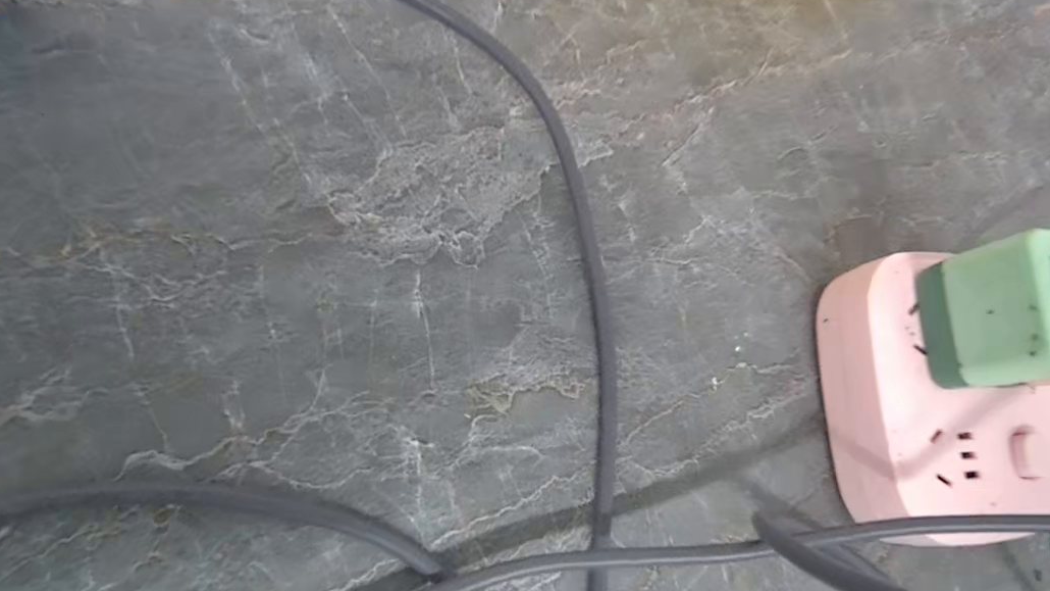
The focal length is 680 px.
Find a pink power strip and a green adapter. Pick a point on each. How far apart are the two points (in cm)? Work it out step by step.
Pink power strip: pixel (939, 450), depth ≈ 23.5 cm
Green adapter: pixel (1000, 293), depth ≈ 21.8 cm
Difference across the image ≈ 5.1 cm
Depth difference = 23.5 - 21.8 = 1.7 cm
Total distance = √(difference across the image² + depth difference²) = √(5.1² + 1.7²) = 5.4 cm
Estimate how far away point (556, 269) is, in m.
0.221
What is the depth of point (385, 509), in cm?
18.4
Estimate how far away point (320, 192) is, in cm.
19.4
